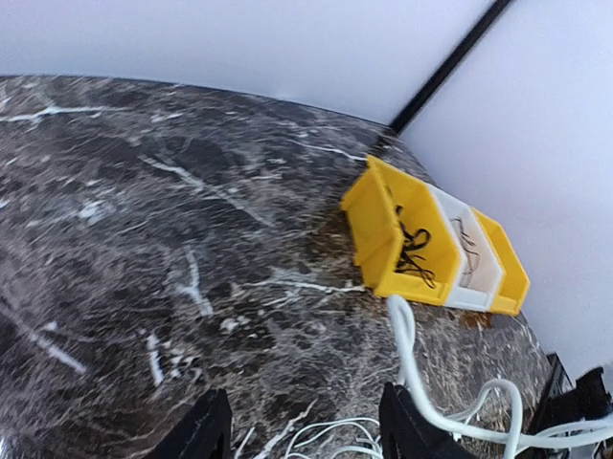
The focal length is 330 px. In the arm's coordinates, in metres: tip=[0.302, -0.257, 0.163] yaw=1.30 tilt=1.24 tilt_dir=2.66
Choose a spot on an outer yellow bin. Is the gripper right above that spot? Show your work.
Outer yellow bin: pixel (384, 188)
Spot straight below the gripper: (192, 440)
Gap right in the image ≈ 0.151 m
Gap up in the image ≈ 0.270 m
Image right, in the arm's axes = (cos(yaw), sin(yaw)) = (cos(1.30), sin(1.30)) = (0.267, 0.964)
Image up, in the arm's axes = (-sin(yaw), cos(yaw)) = (-0.964, 0.267)
Move = gap right × image right + gap up × image up = 0.151 × (0.267, 0.964) + 0.270 × (-0.964, 0.267) = (-0.220, 0.218) m
New position = tip + move = (0.302, -0.257) + (-0.220, 0.218) = (0.082, -0.039) m
Distance to move = √((-0.220)² + 0.218²) = 0.310 m
Lined up (within 0.02 m)? 0.310 ≥ 0.02, so no
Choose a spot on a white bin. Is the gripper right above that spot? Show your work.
White bin: pixel (482, 273)
Spot straight below the gripper: (192, 440)
Gap right in the image ≈ 0.371 m
Gap up in the image ≈ 0.237 m
Image right, in the arm's axes = (cos(yaw), sin(yaw)) = (cos(1.30), sin(1.30)) = (0.267, 0.964)
Image up, in the arm's axes = (-sin(yaw), cos(yaw)) = (-0.964, 0.267)
Move = gap right × image right + gap up × image up = 0.371 × (0.267, 0.964) + 0.237 × (-0.964, 0.267) = (-0.129, 0.421) m
New position = tip + move = (0.302, -0.257) + (-0.129, 0.421) = (0.173, 0.164) m
Distance to move = √((-0.129)² + 0.421²) = 0.440 m
Lined up (within 0.02 m)? 0.440 ≥ 0.02, so no
